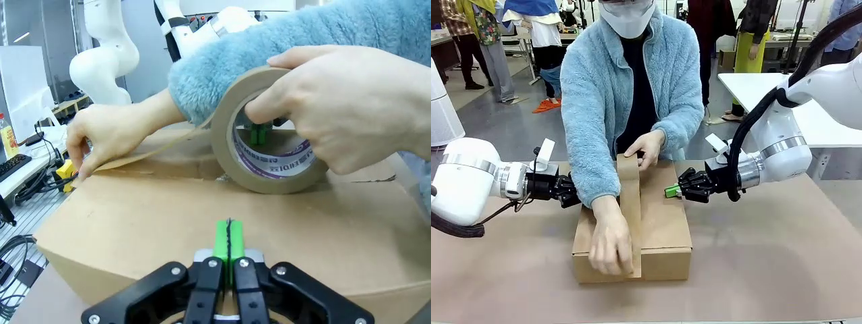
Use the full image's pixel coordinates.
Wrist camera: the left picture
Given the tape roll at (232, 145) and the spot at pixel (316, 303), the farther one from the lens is the tape roll at (232, 145).
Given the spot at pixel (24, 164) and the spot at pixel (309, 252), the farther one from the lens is the spot at pixel (24, 164).
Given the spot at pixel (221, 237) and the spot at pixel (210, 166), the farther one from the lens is the spot at pixel (210, 166).
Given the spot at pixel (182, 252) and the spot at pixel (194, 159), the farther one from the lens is the spot at pixel (194, 159).
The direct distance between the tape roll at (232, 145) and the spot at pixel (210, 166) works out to 6.3cm.
